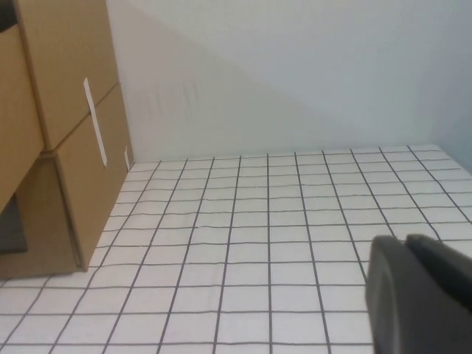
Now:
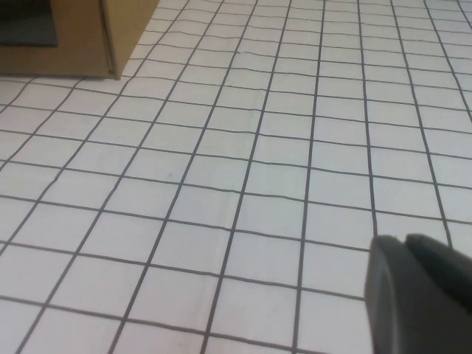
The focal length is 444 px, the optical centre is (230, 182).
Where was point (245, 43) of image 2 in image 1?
[201, 217]
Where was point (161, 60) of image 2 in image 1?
[125, 244]
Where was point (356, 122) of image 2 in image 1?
[308, 286]
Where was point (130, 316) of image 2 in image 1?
out of view
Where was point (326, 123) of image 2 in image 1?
[281, 291]
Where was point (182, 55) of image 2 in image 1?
[145, 237]
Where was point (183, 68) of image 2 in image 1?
[146, 251]
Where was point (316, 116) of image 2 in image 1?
[272, 285]
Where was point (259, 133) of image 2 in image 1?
[221, 311]
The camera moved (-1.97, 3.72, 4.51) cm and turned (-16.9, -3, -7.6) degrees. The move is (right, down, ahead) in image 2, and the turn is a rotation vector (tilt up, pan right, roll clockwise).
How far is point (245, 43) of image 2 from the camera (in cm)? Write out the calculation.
Match in image 1: (201, 217)
Lens distortion: small
Without the rotation = (201, 217) rotated by (16.9, 3, 7.6) degrees = (228, 82)
Shift in y = 82 - 43 = 39 px
Pixels from centre = 82 - 182 = -100 px
Depth = (focal length * move down - pixels from centre * move ahead) / shift = (444 * 3.72 - (-100) * 4.51) / 39 = (1651.68 - (-451)) / 39 = 2102.68 / 39 = 53.9 cm
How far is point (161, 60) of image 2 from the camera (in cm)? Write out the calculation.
Match in image 1: (125, 244)
Lens distortion: small
Without the rotation = (125, 244) rotated by (16.9, 3, 7.6) degrees = (150, 100)
Shift in y = 100 - 60 = 40 px
Pixels from centre = 100 - 182 = -82 px
Depth = (focal length * move down - pixels from centre * move ahead) / shift = (444 * 3.72 - (-82) * 4.51) / 40 = (1651.68 - (-369.82)) / 40 = 2021.5 / 40 = 50.5 cm
